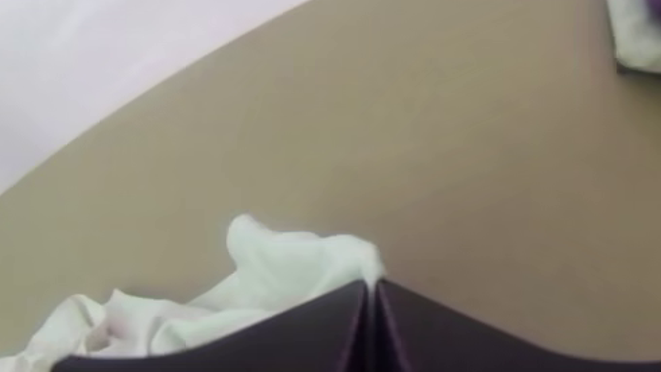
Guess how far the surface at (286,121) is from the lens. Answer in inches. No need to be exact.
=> Approximately 15 inches.
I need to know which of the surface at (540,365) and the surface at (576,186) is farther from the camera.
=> The surface at (576,186).
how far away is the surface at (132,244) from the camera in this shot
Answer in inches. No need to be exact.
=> Approximately 15 inches.
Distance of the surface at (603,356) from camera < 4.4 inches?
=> No.
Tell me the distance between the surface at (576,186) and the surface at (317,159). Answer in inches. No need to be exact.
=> Approximately 8 inches.
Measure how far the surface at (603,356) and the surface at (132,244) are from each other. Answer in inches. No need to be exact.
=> Approximately 14 inches.
